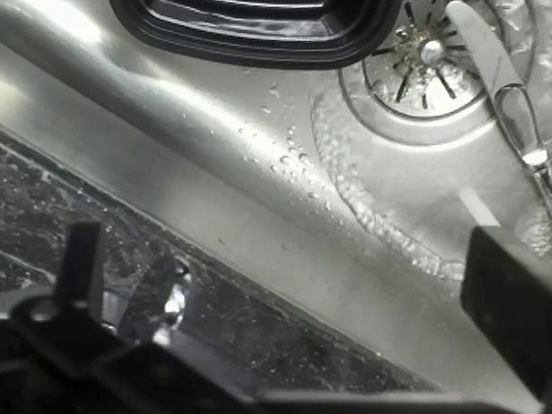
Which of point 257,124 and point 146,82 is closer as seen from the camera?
point 146,82

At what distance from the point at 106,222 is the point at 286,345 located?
0.103 meters

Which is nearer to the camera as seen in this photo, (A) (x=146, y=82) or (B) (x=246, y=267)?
(B) (x=246, y=267)

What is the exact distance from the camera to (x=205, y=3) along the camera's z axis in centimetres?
37.1

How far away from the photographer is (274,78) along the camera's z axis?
0.408 meters

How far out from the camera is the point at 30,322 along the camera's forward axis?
0.108 meters

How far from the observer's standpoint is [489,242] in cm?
16.3

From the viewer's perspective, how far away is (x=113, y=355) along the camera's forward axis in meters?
0.095

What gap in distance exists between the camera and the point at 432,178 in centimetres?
45.8

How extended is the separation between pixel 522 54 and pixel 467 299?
11.60 inches

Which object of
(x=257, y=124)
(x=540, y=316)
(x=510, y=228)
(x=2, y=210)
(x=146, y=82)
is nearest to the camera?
(x=540, y=316)

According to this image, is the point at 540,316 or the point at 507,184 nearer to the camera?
the point at 540,316

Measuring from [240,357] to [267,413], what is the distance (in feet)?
0.776

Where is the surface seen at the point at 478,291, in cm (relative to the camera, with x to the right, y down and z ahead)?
(4.6, 1.9, 16.7)

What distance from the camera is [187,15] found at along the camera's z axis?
0.361 metres

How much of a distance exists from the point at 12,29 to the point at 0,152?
0.113 m

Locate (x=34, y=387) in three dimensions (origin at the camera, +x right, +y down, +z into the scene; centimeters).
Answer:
(-4.1, 3.1, 11.2)

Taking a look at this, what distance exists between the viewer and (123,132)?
1.166 feet

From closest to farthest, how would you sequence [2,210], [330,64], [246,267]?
1. [2,210]
2. [246,267]
3. [330,64]

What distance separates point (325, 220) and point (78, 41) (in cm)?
19.3

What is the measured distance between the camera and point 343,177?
1.454ft

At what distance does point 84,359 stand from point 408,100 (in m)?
0.371

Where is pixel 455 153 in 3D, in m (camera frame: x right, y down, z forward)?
(0.113, -0.035, 0.454)
